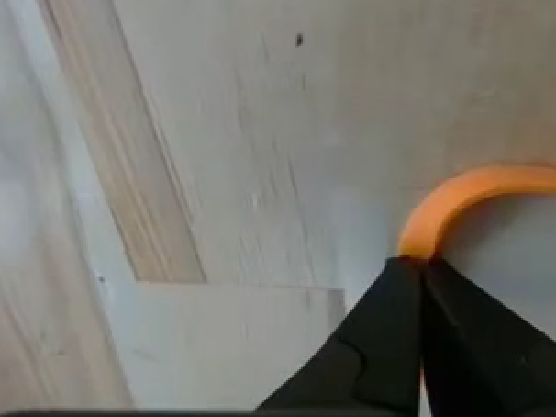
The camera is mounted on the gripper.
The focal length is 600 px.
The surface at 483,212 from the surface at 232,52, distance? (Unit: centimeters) Roughly 3.9 centimeters in a straight line.
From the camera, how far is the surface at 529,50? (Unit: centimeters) About 6.0 centimeters from the camera.
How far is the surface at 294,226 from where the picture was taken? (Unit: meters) The depth is 0.088 meters.
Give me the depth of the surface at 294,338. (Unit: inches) Maybe 4.1 inches.
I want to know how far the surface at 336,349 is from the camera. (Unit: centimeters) About 7.1 centimeters.
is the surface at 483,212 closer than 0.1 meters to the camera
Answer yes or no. Yes
